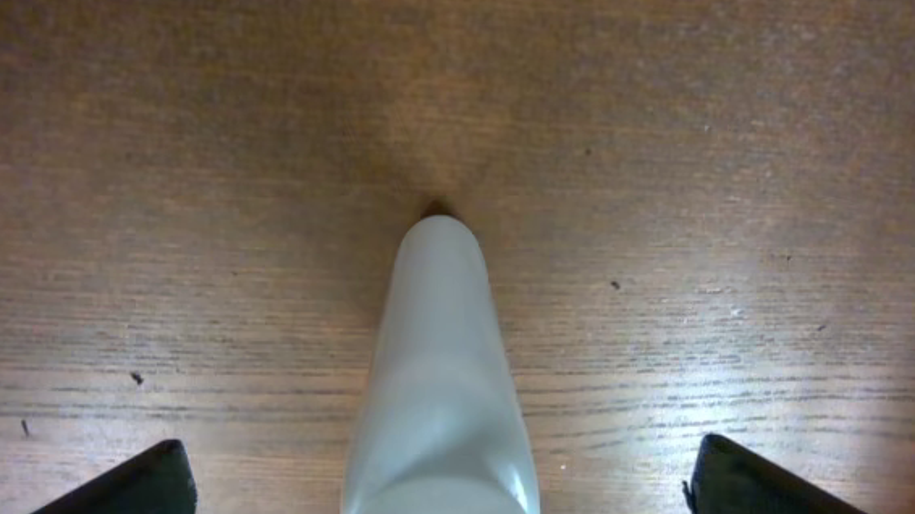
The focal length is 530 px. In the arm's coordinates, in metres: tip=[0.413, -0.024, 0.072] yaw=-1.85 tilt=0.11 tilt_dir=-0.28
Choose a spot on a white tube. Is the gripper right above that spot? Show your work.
White tube: pixel (440, 495)
Spot straight below the gripper: (445, 298)
Gap right in the image: about 0.001 m
Gap up in the image: about 0.013 m (measured parallel to the ground, though from here the point appears below the landing spot)
Image right, in the arm's axes = (cos(yaw), sin(yaw)) = (cos(-1.85), sin(-1.85)) = (-0.276, -0.961)
Image up, in the arm's axes = (-sin(yaw), cos(yaw)) = (0.961, -0.276)
Move = gap right * image right + gap up * image up = 0.001 * (-0.276, -0.961) + 0.013 * (0.961, -0.276) = (0.012, -0.005) m
Goal = tip + move = (0.413, -0.024) + (0.012, -0.005) = (0.425, -0.029) m
Distance to move = sqrt(0.012^2 + (-0.005)^2) = 0.013 m
Lined up (within 0.02 m)? 0.013 < 0.02, so yes
